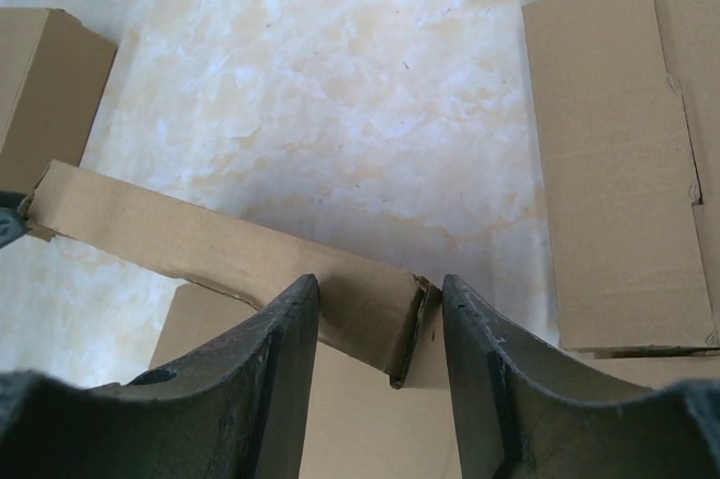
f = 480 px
> Suppose a robot drags the plain brown corrugated paper box at (718, 43) a little to the right. Relative to the image, is that toward the centre or away from the centre?
Away from the centre.
> To drag the plain brown corrugated paper box at (718, 43) away from the centre of the photo, which way should it be pulled, right or left?
Right.
